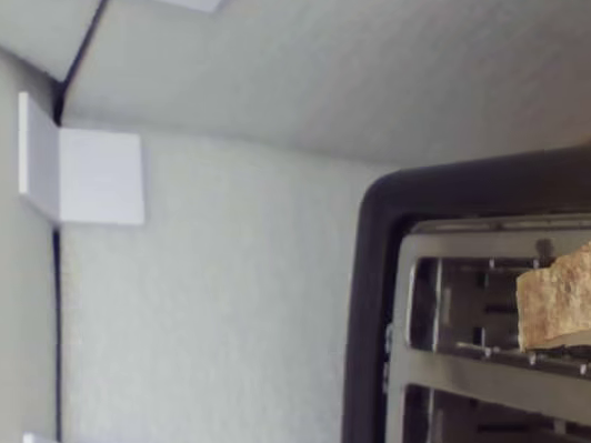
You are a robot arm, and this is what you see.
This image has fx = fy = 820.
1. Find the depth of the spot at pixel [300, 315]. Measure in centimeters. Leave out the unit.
65.2
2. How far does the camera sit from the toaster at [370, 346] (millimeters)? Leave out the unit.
535
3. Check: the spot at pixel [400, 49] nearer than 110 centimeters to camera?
Yep.
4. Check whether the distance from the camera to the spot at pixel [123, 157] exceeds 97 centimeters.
Nope.
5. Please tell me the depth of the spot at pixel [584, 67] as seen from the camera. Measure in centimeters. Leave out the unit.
64.5
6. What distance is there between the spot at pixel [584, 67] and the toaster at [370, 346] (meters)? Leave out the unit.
0.280
